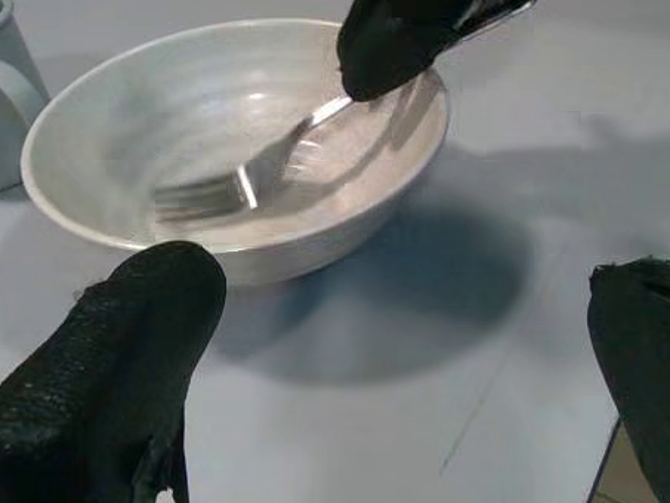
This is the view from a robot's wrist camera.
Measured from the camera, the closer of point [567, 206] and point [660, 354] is point [660, 354].
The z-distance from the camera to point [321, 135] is 26.9 cm.
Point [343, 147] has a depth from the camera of 26.3 cm.
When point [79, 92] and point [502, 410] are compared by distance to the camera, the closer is point [502, 410].
